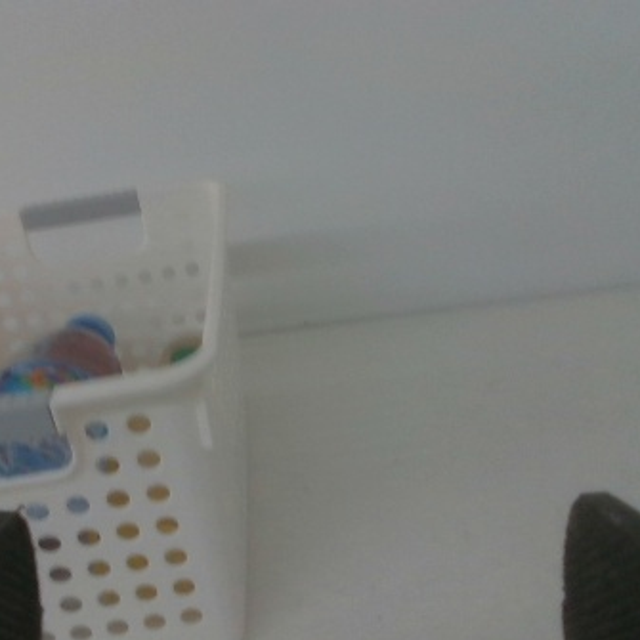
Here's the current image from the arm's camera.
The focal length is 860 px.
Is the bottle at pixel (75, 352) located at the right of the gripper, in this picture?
no
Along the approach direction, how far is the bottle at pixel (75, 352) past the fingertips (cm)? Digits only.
32.1
